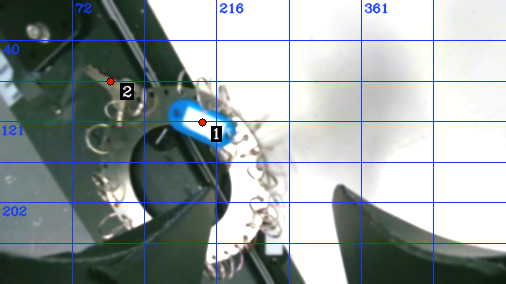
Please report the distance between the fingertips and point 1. Around 7.4 cm.
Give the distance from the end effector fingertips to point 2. Around 15.5 cm.
